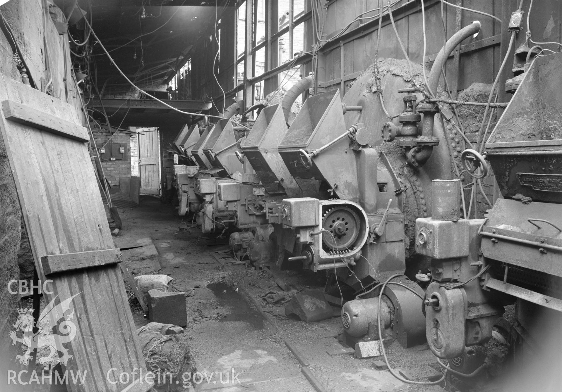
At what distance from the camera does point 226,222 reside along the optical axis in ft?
28.6

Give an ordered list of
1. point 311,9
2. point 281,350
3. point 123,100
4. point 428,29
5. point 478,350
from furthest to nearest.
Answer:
point 123,100 → point 311,9 → point 428,29 → point 281,350 → point 478,350

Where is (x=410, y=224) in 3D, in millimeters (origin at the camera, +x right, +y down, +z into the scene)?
(1496, 331, 5090)

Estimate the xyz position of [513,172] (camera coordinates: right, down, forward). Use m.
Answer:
(1.55, -0.16, 2.95)

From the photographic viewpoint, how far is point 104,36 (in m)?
14.5

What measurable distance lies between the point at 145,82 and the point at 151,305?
17.3m

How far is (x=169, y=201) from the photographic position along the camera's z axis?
15625 millimetres

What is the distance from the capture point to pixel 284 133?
20.5 feet

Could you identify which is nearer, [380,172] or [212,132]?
[380,172]

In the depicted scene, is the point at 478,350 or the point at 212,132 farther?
the point at 212,132

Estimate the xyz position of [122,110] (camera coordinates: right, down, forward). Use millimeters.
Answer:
(-5145, -2788, 14312)

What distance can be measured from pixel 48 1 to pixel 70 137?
484 centimetres

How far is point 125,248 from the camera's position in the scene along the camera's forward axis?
8.26 m

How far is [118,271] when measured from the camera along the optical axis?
2.94 m

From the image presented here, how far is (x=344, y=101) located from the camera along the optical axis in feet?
22.8

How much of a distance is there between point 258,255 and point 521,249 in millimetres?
4943

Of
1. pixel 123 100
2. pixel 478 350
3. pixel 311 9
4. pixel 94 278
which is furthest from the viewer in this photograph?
pixel 123 100

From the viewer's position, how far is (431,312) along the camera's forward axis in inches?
125

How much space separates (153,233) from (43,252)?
8288 mm

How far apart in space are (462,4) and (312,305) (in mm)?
3873

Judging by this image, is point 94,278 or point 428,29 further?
point 428,29

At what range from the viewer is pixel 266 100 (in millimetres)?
10039

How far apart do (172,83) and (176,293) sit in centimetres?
1908
